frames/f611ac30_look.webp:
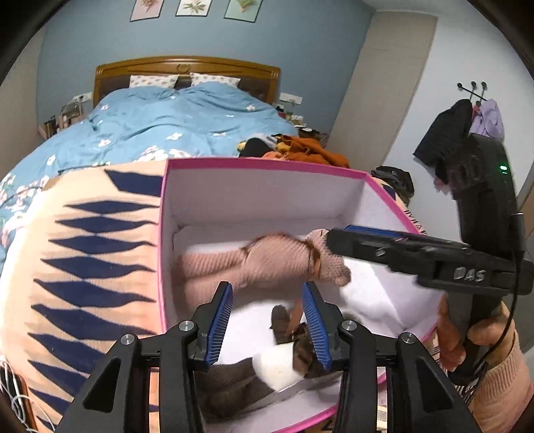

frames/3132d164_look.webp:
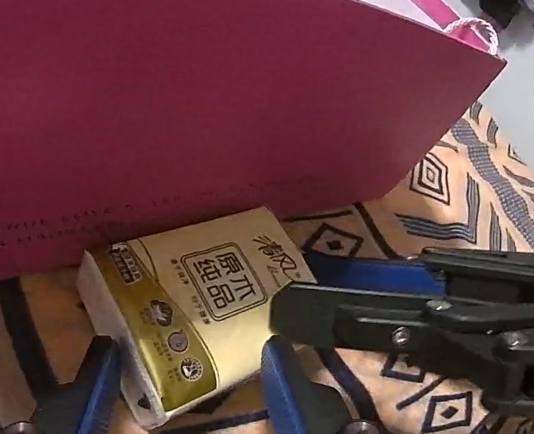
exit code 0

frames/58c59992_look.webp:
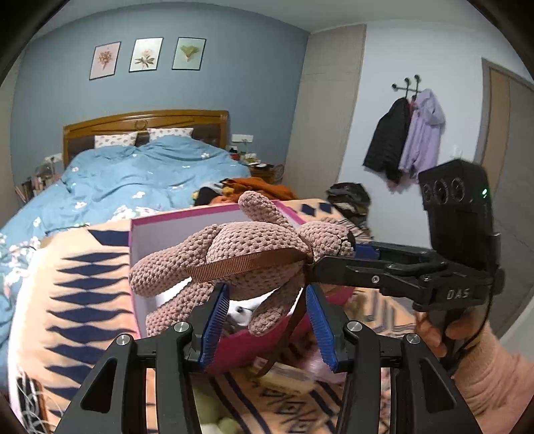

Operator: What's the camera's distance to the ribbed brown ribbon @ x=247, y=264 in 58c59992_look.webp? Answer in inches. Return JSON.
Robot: {"answer_in": 4.4}
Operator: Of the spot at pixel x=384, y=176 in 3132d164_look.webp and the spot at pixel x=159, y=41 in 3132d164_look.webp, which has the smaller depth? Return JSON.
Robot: {"answer": "spot at pixel x=159, y=41 in 3132d164_look.webp"}
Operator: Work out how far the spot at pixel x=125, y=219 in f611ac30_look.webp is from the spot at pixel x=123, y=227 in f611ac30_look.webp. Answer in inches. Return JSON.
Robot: {"answer_in": 0.6}
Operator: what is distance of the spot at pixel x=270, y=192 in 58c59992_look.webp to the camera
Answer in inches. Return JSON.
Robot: {"answer_in": 32.6}
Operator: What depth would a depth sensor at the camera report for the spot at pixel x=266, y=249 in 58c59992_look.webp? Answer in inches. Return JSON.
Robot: {"answer_in": 4.6}
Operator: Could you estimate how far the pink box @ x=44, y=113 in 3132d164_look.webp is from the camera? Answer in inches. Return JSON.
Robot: {"answer_in": 3.2}
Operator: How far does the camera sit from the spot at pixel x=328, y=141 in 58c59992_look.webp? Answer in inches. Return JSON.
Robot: {"answer_in": 72.9}
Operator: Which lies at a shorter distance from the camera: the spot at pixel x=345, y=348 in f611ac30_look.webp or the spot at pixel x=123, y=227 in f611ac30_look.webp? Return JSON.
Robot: {"answer": "spot at pixel x=345, y=348 in f611ac30_look.webp"}
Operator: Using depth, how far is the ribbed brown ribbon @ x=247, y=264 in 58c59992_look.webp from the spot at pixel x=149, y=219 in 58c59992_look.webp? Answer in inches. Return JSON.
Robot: {"answer_in": 10.4}
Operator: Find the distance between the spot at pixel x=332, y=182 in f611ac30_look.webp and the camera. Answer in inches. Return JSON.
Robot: {"answer_in": 11.2}
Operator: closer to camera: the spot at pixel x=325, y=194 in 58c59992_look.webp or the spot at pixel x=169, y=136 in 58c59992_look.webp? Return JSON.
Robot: {"answer": "spot at pixel x=169, y=136 in 58c59992_look.webp"}
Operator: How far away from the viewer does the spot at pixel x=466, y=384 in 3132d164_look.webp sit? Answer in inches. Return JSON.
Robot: {"answer_in": 7.7}
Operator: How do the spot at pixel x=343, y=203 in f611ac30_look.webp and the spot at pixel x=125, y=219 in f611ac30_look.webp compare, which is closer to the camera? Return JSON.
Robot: {"answer": "spot at pixel x=125, y=219 in f611ac30_look.webp"}
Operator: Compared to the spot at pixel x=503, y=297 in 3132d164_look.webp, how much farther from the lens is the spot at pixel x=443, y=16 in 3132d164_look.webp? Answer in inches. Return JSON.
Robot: {"answer_in": 2.0}
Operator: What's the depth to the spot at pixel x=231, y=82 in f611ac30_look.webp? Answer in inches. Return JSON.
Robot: {"answer_in": 54.0}
